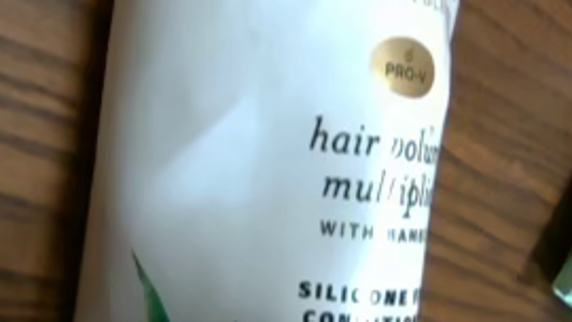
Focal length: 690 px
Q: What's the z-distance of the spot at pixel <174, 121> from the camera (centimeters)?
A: 9.0 cm
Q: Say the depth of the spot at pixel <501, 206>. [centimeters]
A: 21.6 cm
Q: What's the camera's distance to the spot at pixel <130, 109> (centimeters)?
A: 9.4 cm
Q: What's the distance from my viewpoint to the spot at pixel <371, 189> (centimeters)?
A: 9.4 cm
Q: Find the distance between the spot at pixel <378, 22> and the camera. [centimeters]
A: 9.3 cm
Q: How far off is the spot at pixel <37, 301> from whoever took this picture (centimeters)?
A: 10.6 cm
